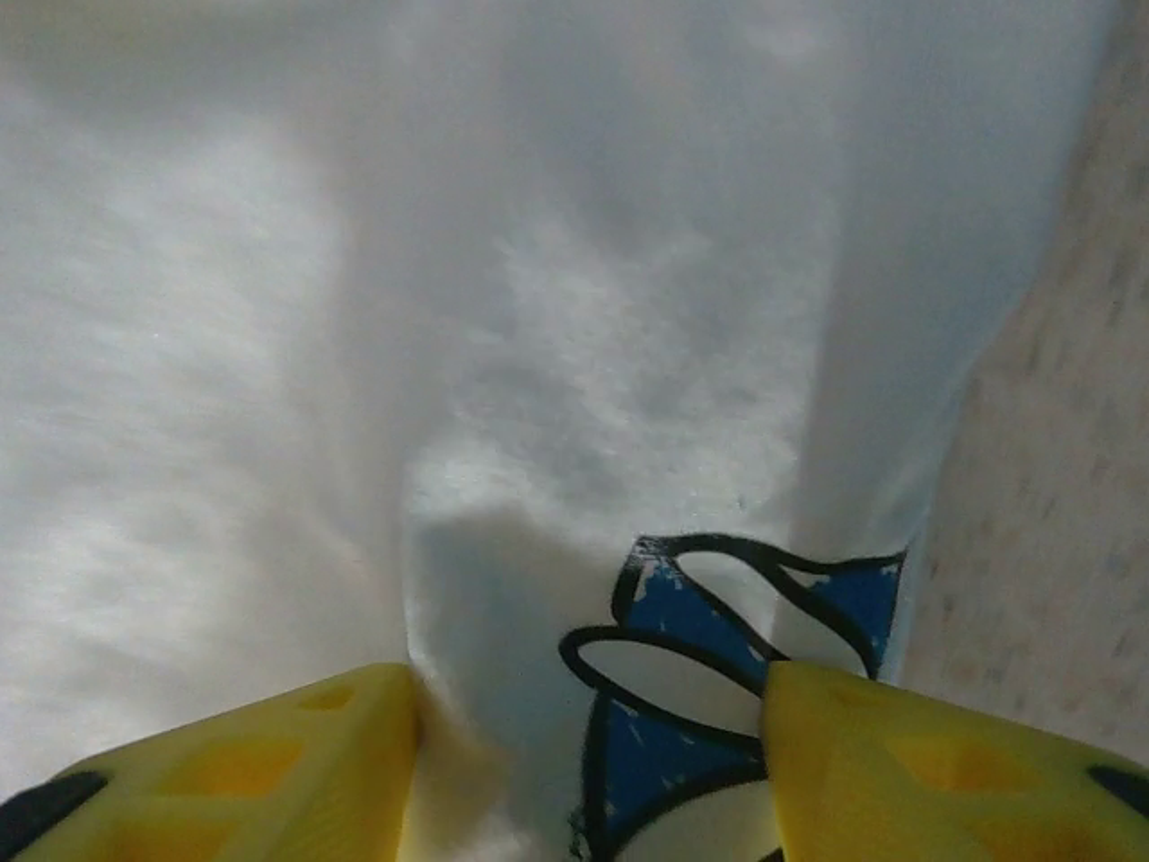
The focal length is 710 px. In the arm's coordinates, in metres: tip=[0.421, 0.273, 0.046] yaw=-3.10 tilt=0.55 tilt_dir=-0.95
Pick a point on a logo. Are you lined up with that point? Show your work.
Logo: pixel (736, 611)
Spot straight below the gripper: (595, 690)
Gap right in the image ≈ 0.018 m
Gap up in the image ≈ 0.010 m
Image right, in the arm's axes = (cos(yaw), sin(yaw)) = (cos(-3.10), sin(-3.10)) = (-0.999, -0.042)
Image up, in the arm's axes = (-sin(yaw), cos(yaw)) = (0.042, -0.999)
Move = gap right · image right + gap up · image up = 0.018 · (-0.999, -0.042) + 0.010 · (0.042, -0.999) = (-0.018, -0.011) m
Target = tip + move = (0.421, 0.273) + (-0.018, -0.011) = (0.403, 0.262) m
Length of the move = √((-0.018)² + (-0.011)²) = 0.021 m
Lined up (within 0.02 m)? 0.021 ≥ 0.02, so no
